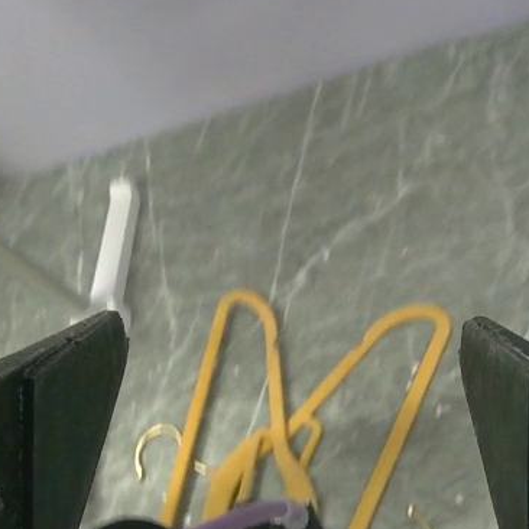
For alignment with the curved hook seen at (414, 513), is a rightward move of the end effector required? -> yes
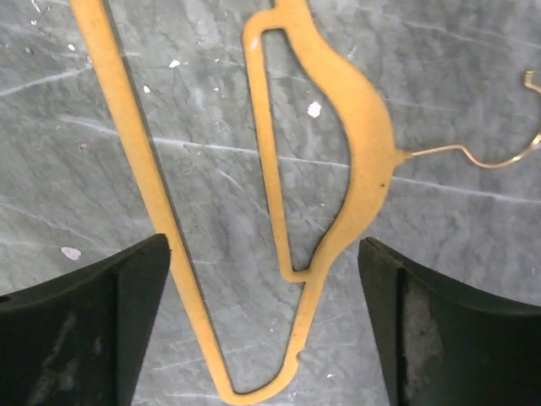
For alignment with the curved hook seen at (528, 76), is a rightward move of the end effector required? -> yes
